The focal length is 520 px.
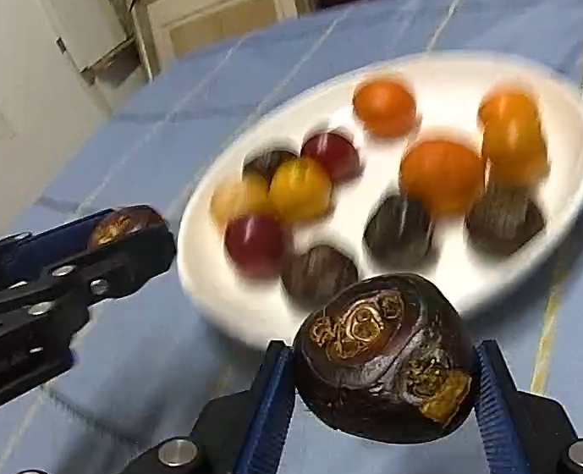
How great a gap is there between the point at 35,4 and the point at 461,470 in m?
1.573

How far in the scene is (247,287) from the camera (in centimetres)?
30.2

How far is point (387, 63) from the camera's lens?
0.470 meters

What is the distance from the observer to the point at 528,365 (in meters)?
0.201

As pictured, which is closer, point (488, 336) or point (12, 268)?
point (12, 268)

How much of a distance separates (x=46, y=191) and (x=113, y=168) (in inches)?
4.70

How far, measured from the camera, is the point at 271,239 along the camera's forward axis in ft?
0.932

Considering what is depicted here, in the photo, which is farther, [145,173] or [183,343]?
[145,173]

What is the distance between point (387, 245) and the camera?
0.804 feet

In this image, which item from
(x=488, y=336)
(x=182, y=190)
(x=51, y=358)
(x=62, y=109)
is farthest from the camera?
(x=62, y=109)

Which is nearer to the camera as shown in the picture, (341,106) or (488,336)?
(488,336)

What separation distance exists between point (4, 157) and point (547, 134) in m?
1.422

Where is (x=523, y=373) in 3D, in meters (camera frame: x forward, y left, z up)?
(0.200, -0.096, -0.059)

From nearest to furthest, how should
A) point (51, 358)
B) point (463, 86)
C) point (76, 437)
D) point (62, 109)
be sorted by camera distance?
point (51, 358), point (76, 437), point (463, 86), point (62, 109)

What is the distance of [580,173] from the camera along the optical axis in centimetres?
22.2

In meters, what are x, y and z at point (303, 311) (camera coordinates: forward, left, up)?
(0.262, -0.006, -0.038)

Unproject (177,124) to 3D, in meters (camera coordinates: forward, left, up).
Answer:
(0.585, 0.135, 0.128)

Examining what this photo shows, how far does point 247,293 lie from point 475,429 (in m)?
0.151

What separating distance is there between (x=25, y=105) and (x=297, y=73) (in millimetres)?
1122

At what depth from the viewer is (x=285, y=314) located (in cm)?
27.7

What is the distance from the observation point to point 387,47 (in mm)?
496

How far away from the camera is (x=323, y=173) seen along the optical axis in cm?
32.8

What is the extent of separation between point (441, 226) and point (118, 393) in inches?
8.65
